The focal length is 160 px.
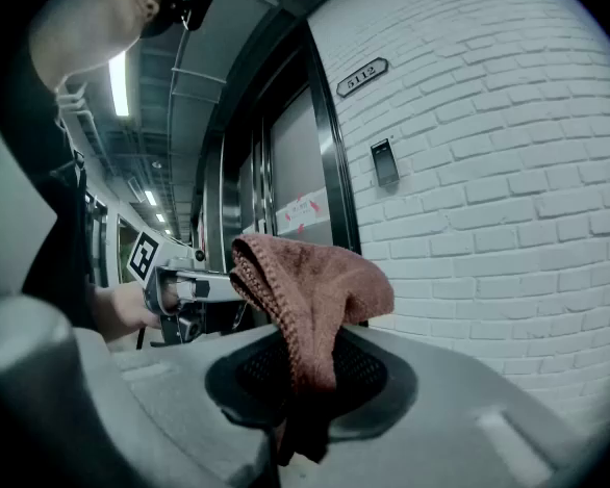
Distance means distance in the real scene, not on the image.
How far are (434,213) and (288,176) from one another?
3.506ft

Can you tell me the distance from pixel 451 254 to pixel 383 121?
0.502 meters

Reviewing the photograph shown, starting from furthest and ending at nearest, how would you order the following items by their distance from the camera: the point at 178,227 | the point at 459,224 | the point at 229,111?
the point at 178,227, the point at 229,111, the point at 459,224

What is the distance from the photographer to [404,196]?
0.425 m

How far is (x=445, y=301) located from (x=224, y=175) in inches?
107.21

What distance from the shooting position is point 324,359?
7.6 centimetres

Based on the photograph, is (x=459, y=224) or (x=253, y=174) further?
(x=253, y=174)

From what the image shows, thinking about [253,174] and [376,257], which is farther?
[253,174]

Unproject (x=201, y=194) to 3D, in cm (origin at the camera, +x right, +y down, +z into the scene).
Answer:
(-283.1, -134.2, 379.2)

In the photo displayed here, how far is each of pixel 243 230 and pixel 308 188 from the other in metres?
1.350

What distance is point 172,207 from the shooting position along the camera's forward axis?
417.9 cm

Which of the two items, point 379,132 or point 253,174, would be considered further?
point 253,174

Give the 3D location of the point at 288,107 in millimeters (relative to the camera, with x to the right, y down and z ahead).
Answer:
(-167, -1253, 1177)

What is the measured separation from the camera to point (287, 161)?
1.193m

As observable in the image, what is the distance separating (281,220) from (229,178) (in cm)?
150.5

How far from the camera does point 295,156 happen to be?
1117 mm

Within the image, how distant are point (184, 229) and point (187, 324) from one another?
26.071 ft

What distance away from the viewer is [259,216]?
1.518 meters

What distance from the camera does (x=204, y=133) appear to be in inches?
75.37

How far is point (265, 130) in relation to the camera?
1.396 m

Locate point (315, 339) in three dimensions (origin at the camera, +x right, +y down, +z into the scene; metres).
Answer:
(0.006, 0.054, 0.081)

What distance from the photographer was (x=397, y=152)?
0.423 metres

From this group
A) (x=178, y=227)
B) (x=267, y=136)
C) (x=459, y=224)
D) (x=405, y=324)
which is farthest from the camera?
(x=178, y=227)
